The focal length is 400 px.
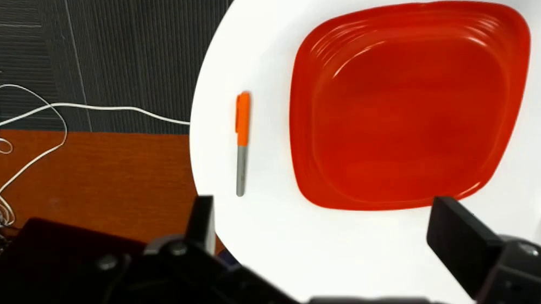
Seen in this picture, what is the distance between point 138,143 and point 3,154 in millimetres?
484

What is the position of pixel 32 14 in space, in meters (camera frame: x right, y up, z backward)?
(-0.663, 0.382, -1.083)

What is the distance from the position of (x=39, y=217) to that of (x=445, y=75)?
149.9 cm

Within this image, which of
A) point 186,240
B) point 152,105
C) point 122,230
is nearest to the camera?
point 186,240

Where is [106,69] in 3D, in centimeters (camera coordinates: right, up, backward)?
(-48.5, 24.2, -115.5)

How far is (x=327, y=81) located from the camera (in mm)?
432

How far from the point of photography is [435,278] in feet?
1.954

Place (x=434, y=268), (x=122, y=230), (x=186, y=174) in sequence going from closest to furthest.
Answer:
(x=434, y=268)
(x=186, y=174)
(x=122, y=230)

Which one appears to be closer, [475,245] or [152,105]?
[475,245]

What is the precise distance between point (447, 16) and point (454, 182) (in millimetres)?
200

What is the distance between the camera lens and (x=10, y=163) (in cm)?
132.7

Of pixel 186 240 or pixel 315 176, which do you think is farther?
pixel 315 176

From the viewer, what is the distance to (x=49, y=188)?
1.379 metres

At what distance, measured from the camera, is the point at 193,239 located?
121mm

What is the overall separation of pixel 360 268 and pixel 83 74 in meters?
0.986

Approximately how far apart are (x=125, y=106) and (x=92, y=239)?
57.0 centimetres

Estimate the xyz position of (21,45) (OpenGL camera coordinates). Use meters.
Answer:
(-0.721, 0.310, -1.124)

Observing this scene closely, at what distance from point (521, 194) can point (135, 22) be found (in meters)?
0.983

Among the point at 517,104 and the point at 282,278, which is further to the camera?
the point at 282,278

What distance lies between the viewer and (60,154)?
1.307m

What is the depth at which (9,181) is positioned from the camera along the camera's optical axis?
1356 millimetres

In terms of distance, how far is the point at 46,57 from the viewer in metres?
1.141

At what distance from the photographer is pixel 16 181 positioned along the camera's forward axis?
135.8 centimetres
